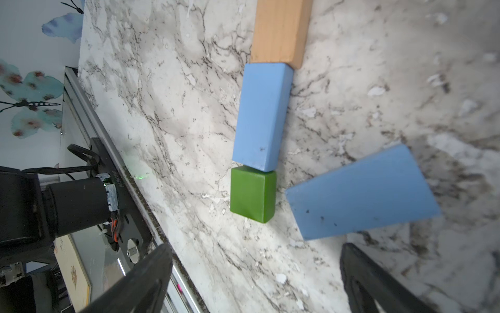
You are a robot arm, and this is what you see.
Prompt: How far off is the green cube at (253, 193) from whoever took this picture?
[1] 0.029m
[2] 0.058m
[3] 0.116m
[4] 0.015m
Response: [3] 0.116m

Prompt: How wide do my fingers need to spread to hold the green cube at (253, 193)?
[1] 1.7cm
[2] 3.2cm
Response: [2] 3.2cm

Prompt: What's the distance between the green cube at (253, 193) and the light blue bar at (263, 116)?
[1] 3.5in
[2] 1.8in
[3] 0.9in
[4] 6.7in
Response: [2] 1.8in

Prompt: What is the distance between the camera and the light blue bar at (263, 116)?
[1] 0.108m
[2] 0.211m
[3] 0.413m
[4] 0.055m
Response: [1] 0.108m

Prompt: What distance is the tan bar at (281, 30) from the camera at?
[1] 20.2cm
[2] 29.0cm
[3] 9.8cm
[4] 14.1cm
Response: [3] 9.8cm

